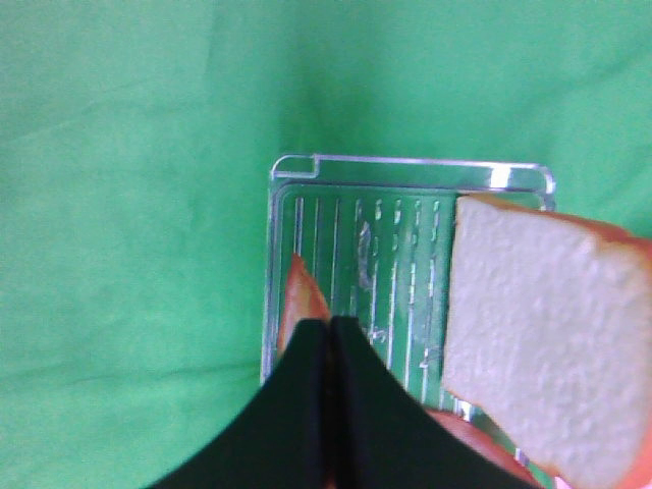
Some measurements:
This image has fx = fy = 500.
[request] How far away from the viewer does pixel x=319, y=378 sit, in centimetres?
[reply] 9.2
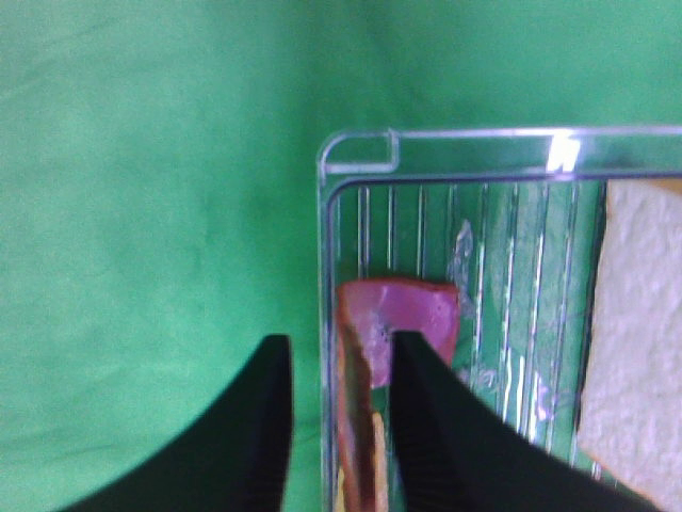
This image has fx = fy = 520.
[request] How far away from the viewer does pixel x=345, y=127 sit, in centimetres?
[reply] 18.3
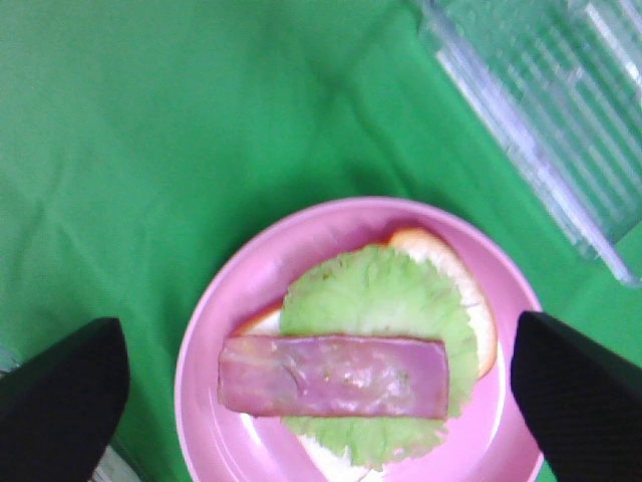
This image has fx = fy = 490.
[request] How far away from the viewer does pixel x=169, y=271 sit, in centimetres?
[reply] 29.6
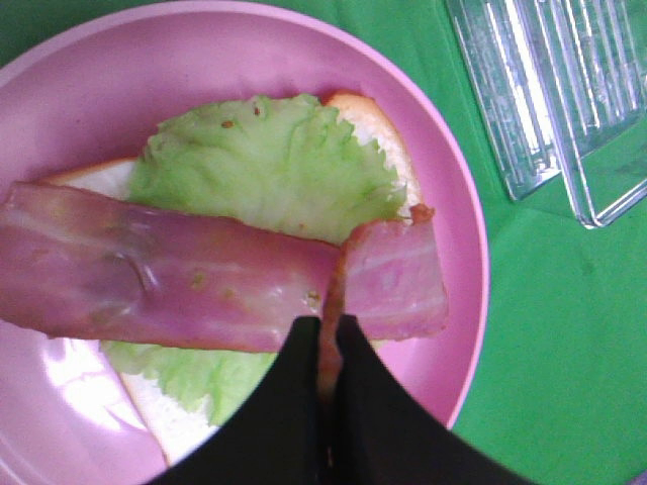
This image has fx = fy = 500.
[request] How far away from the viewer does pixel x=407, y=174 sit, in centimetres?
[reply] 19.9
